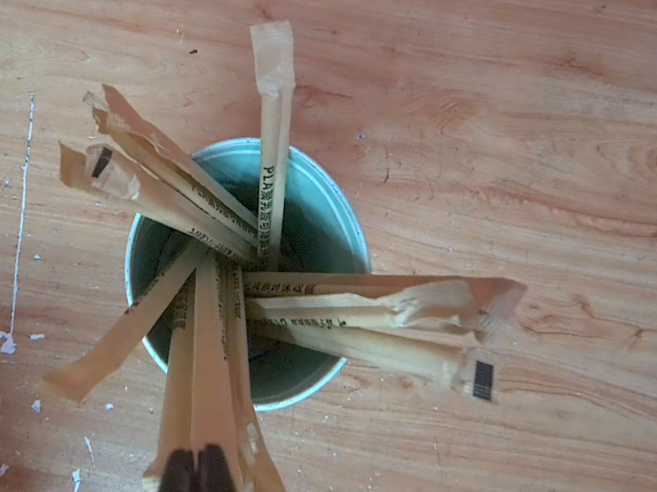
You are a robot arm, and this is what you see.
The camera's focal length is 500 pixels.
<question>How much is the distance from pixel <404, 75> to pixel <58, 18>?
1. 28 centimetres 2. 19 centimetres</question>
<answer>1</answer>
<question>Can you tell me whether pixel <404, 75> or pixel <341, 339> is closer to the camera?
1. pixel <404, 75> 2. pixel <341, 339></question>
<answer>2</answer>
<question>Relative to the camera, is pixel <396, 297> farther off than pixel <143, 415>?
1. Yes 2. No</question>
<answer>2</answer>
